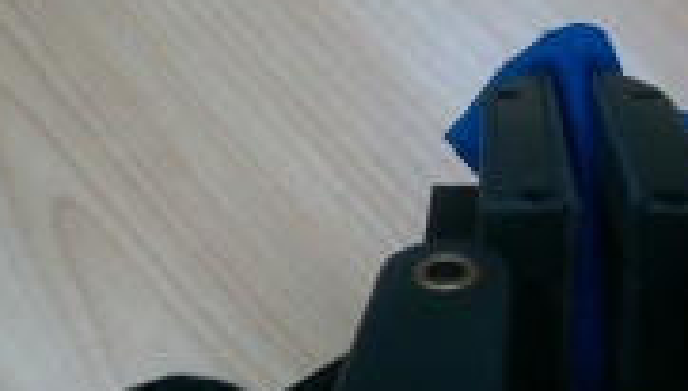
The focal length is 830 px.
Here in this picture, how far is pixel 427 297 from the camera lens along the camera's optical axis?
0.07m

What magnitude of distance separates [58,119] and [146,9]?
3.8 cm

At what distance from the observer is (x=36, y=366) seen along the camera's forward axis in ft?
0.63

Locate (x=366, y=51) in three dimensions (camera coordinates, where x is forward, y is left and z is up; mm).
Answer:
(216, -6, 38)

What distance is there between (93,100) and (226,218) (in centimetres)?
5.1

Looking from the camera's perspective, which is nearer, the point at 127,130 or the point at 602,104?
the point at 602,104

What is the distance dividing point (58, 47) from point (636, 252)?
0.630ft

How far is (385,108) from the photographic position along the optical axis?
20.8cm

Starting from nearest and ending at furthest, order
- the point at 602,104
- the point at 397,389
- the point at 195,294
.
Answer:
the point at 397,389 < the point at 602,104 < the point at 195,294

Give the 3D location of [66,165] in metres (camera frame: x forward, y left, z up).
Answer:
(0.215, 0.066, 0.008)

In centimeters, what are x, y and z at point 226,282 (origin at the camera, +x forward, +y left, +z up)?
(19.4, 2.5, -1.9)

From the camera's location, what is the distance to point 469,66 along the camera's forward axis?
210 millimetres

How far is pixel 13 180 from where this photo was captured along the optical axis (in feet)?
0.70

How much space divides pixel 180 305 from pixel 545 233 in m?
0.13

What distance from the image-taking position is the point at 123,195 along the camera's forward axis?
0.683 ft

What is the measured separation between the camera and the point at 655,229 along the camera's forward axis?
7.5 cm

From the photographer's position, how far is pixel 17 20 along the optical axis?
0.24 metres

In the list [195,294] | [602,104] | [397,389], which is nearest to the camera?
[397,389]

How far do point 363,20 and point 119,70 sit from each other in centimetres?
6.4

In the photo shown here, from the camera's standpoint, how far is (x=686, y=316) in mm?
77

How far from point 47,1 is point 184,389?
0.20 m

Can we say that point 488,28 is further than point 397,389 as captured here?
Yes

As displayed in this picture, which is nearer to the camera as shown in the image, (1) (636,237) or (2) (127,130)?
(1) (636,237)
